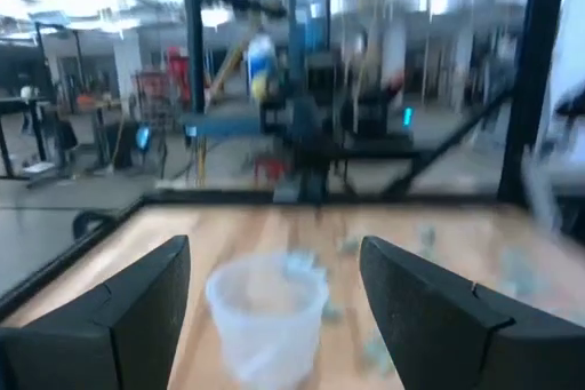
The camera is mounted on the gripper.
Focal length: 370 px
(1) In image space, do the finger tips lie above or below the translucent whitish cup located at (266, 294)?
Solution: above
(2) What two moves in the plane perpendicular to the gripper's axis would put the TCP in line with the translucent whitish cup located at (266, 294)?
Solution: 0.8 centimeters right and 13.0 centimeters down
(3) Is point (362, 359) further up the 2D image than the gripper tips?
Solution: no
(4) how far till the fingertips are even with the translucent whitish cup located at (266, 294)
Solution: ~15.8 centimeters
